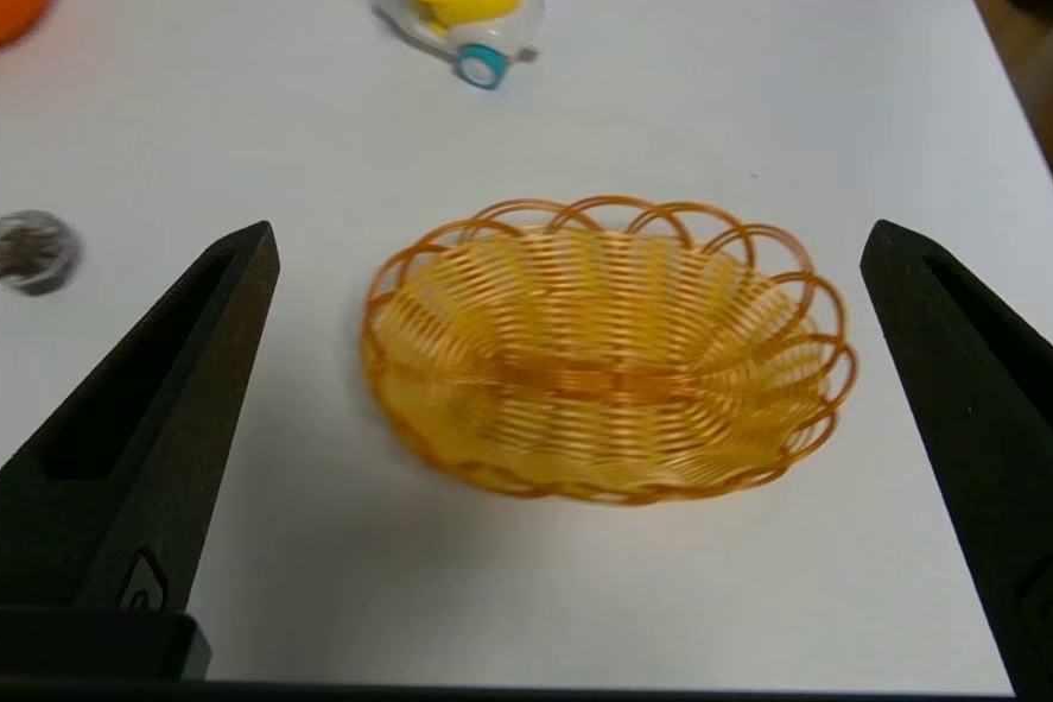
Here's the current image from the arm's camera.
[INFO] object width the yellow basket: 20.9 centimetres.
